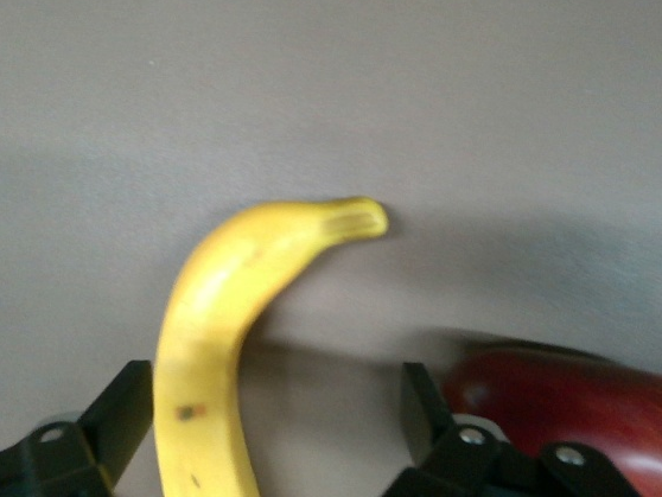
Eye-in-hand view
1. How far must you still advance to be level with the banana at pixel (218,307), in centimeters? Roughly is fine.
2 centimeters.
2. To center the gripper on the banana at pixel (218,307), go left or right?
Left.
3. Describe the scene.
A yellow banana with a few dark marks lies on a plain grey surface, between the black jaws of a gripper. At the lower right, partly behind one jaw, is a shiny dark red rounded object. The picture is slightly blurry, and soft shadows fall on the surface.
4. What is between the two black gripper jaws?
A yellow banana
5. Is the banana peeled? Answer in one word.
No
